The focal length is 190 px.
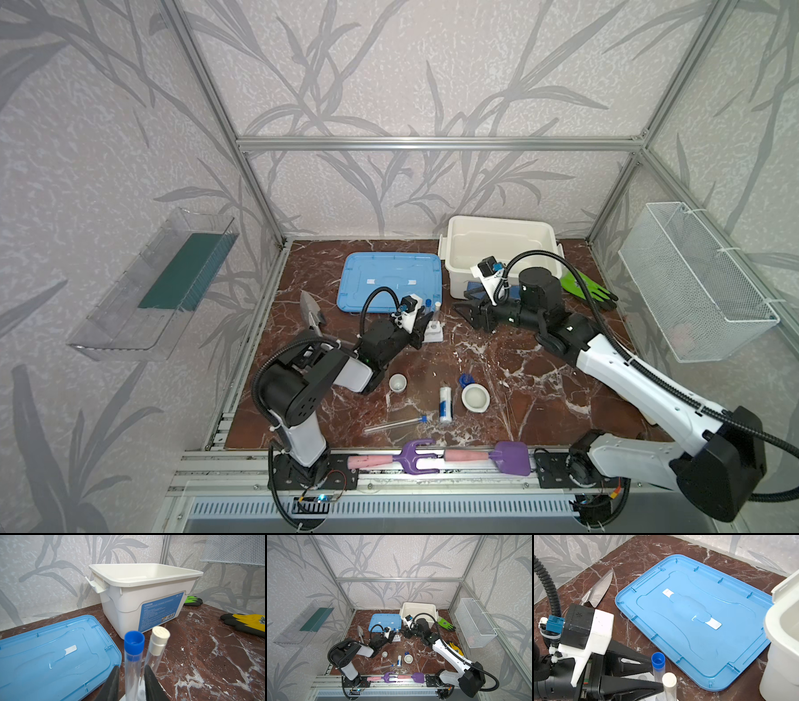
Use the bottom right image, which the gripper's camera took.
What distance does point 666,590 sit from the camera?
20.72 inches

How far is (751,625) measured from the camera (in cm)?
43.8

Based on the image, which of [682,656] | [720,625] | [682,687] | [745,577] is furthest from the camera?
[745,577]

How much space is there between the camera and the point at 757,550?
0.575 m

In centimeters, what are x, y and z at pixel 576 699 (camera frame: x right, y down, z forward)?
(-9.9, 8.3, 19.9)

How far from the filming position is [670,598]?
1.665 feet

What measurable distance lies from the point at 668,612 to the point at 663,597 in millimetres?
53

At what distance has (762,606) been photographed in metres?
0.467

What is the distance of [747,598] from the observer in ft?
1.588

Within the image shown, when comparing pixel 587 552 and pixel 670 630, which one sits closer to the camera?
pixel 670 630

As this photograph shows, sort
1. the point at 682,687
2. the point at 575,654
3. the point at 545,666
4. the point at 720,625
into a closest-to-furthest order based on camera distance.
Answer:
the point at 575,654 < the point at 545,666 < the point at 682,687 < the point at 720,625

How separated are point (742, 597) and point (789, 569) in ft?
0.507

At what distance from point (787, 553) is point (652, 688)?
18.54 inches

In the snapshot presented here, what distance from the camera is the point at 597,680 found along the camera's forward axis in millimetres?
213

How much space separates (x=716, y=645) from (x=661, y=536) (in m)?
0.449

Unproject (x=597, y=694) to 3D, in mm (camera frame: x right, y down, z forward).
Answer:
(-77, 79, 208)

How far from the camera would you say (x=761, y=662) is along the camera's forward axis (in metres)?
0.397

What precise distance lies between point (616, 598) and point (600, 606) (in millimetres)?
55

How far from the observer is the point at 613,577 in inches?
23.43

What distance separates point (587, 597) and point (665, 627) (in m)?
0.237

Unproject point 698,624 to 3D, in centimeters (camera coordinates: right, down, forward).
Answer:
(6.3, 1.3, 45.3)

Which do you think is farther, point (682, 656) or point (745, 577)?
point (745, 577)

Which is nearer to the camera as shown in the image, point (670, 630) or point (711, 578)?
point (670, 630)
